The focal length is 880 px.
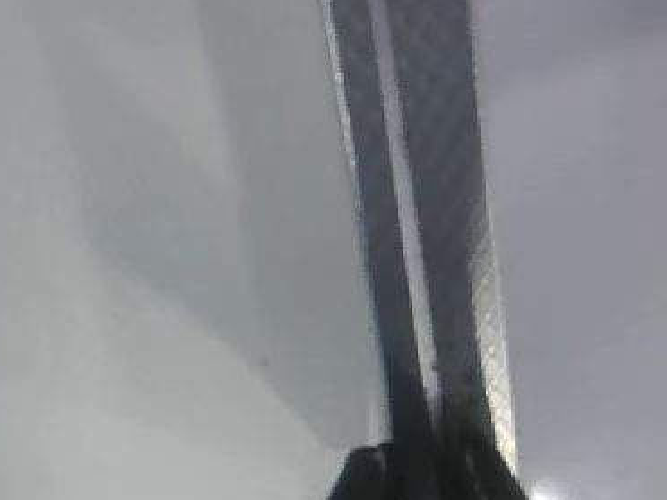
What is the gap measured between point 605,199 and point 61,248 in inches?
2.87

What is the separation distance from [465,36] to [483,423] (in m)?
0.05

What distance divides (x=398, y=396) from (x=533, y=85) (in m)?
0.05

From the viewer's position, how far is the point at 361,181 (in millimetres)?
115

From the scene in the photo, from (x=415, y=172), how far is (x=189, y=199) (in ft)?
0.10

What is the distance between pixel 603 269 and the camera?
120 mm

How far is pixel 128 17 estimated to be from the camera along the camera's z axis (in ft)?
0.36

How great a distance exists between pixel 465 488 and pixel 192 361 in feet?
0.15

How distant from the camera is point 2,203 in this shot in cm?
11.9

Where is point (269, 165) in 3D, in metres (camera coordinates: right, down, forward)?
(-0.008, -0.011, 0.117)

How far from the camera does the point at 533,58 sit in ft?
0.36

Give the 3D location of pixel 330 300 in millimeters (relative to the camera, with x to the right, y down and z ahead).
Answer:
(0, 7, 123)

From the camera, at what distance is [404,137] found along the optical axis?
0.11m

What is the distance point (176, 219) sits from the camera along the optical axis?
11.9 centimetres

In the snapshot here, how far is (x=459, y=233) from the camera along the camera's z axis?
11.5 centimetres

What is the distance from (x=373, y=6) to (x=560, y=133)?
2.9 cm

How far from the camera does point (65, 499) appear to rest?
0.439ft

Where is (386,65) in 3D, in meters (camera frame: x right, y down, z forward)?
(0.007, -0.023, 0.109)
